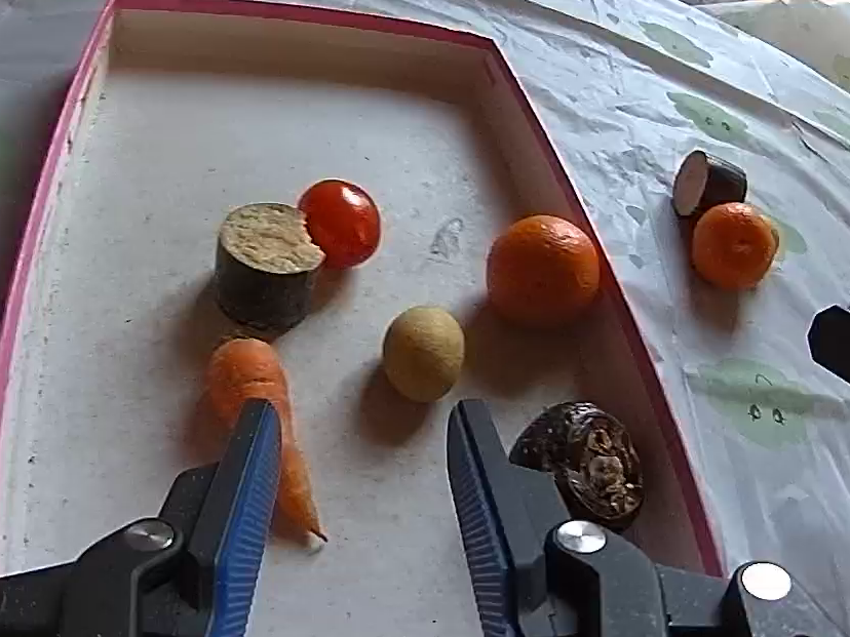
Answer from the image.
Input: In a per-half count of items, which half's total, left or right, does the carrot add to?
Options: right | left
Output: left
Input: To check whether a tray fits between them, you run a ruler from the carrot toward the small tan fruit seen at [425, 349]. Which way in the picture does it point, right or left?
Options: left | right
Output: right
